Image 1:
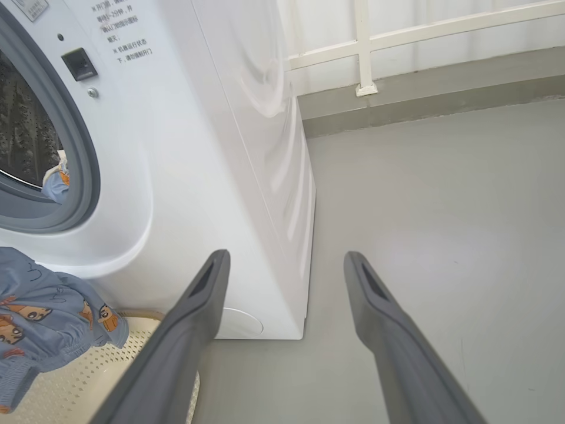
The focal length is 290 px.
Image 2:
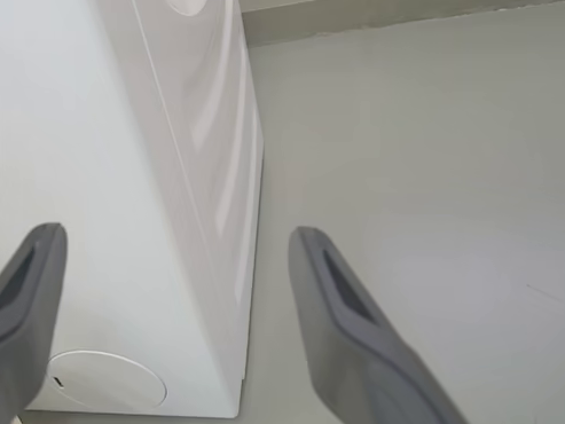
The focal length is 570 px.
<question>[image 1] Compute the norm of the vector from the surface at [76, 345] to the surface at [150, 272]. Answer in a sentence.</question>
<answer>The segment joining the surface at [76, 345] and the surface at [150, 272] has a length of 11.3 centimeters.</answer>
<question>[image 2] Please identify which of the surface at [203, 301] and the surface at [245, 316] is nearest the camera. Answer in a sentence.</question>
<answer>Out of the surface at [203, 301] and the surface at [245, 316], closest to the camera is the surface at [203, 301].</answer>
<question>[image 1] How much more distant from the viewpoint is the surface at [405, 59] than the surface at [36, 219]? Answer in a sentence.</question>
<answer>The depth gap between the surface at [36, 219] and the farther surface at [405, 59] is 60.3 centimeters.</answer>
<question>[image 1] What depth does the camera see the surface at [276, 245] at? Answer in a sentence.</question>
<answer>From the lens, the surface at [276, 245] is about 35.6 centimeters away.</answer>
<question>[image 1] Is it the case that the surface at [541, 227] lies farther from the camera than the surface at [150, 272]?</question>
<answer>Yes.</answer>
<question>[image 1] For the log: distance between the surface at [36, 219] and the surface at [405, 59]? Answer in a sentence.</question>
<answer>The segment joining the surface at [36, 219] and the surface at [405, 59] has a length of 108.7 centimeters.</answer>
